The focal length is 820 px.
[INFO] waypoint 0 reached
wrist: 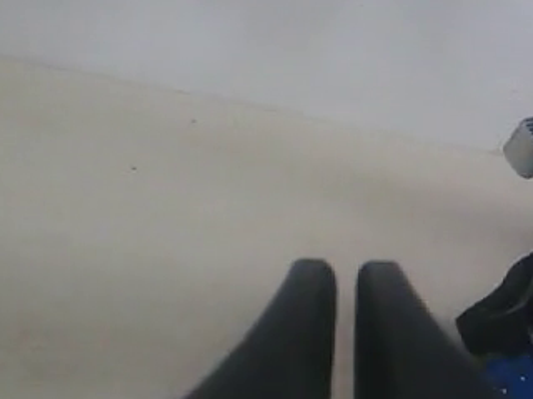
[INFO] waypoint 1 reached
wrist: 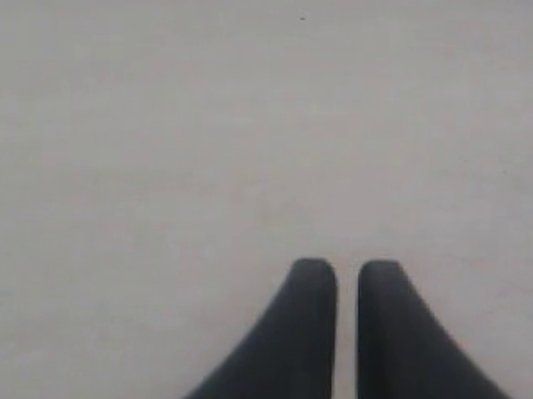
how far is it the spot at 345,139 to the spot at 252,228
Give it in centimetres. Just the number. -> 8.1
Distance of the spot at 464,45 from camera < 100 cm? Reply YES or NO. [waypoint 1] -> YES
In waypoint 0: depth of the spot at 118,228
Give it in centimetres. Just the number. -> 51.1
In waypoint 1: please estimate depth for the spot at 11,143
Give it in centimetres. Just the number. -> 46.8
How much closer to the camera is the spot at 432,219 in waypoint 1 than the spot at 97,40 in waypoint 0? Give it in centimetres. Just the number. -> 27.7
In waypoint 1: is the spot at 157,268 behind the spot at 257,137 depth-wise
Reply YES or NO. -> NO
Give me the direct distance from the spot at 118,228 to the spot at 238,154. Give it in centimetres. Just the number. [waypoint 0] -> 14.8
